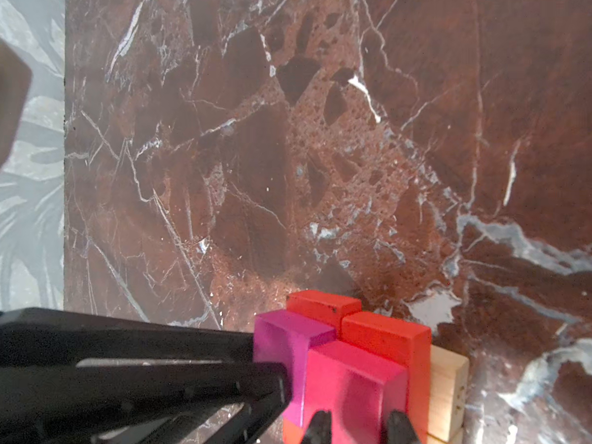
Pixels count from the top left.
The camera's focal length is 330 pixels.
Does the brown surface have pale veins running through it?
Yes, the brown surface has pale veins running through it.

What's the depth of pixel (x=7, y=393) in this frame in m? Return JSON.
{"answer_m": 0.081}

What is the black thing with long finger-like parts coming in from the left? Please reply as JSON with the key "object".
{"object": "gripper"}

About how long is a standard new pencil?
A standard new pencil is about 19 centimetres, or 7.5 inches, long.

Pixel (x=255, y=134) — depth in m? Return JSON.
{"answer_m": 0.209}

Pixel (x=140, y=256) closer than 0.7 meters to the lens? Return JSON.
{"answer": true}

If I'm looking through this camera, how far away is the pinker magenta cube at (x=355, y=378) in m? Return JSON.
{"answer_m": 0.095}

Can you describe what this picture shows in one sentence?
A black gripper reaches toward a cluster of pink, purple, red and wooden blocks on a reddish-brown marble-patterned surface with white veins.

